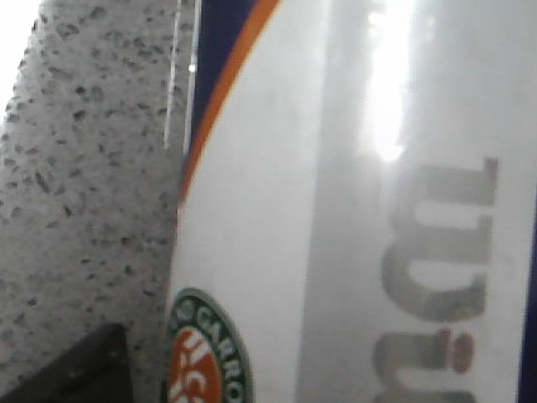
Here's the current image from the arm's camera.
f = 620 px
1. Fingertips: closer than 2 centimetres to the can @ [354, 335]? (yes/no)
No
